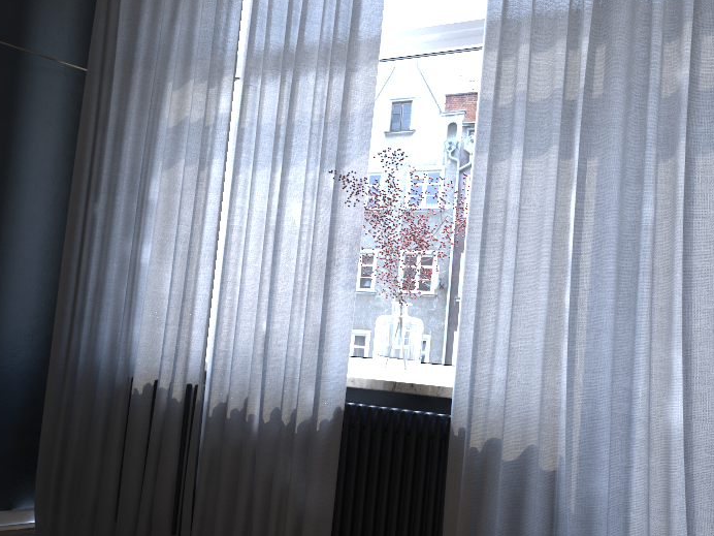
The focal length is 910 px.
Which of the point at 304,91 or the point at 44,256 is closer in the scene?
the point at 304,91

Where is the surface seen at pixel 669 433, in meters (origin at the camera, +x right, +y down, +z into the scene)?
(0.88, 0.46, 2.54)

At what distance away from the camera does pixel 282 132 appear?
3521 mm

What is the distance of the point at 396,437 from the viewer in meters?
3.16

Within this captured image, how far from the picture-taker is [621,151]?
9.09 ft

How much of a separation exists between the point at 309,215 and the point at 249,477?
991 millimetres

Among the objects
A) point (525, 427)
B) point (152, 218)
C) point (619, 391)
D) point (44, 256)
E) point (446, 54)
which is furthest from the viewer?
point (44, 256)

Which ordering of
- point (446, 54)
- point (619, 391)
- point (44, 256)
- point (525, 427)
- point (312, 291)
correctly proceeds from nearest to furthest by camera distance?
point (619, 391) < point (525, 427) < point (312, 291) < point (446, 54) < point (44, 256)

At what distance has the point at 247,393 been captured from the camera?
3.49 m

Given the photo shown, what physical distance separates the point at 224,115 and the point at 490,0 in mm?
1254

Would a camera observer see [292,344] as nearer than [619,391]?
No

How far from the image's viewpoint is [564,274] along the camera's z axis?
2.78 m

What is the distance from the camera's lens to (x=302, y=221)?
3.39 metres

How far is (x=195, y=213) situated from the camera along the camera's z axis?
3746 millimetres

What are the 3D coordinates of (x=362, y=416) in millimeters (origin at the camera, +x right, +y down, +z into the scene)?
(21, 523, 3220)

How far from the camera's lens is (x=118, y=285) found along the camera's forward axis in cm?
398

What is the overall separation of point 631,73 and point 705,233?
0.55m

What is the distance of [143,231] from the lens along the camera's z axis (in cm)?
398

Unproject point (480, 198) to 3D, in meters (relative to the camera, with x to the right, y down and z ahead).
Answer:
(0.41, -0.23, 3.02)

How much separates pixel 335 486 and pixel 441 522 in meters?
0.44

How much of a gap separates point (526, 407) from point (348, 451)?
727 millimetres

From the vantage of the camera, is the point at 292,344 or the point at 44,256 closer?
the point at 292,344

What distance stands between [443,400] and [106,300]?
1673 mm
